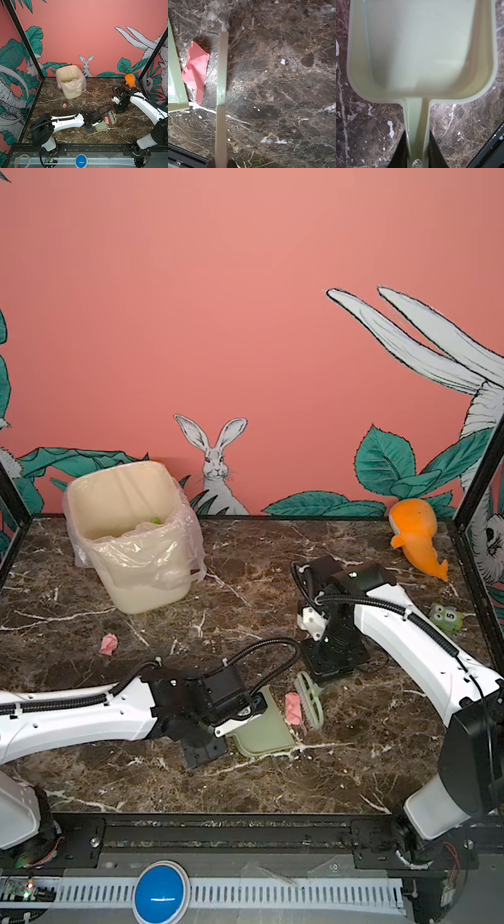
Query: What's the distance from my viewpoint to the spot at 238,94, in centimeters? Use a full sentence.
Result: From the viewpoint of this photo, the spot at 238,94 is 22.6cm away.
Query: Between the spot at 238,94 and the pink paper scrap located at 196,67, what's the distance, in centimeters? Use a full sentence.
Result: Measured point to point, the spot at 238,94 and the pink paper scrap located at 196,67 are 7.4cm apart.
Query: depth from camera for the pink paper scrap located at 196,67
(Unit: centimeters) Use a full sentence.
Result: In camera coordinates, the pink paper scrap located at 196,67 has a depth of 20.3cm.
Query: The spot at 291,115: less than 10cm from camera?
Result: no
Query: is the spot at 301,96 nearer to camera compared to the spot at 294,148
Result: yes
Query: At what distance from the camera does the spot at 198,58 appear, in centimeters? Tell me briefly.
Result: Measured from the camera, the spot at 198,58 is 19.7cm away.
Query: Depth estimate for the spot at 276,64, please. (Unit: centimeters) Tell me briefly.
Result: From the lens, the spot at 276,64 is about 20.9cm away.
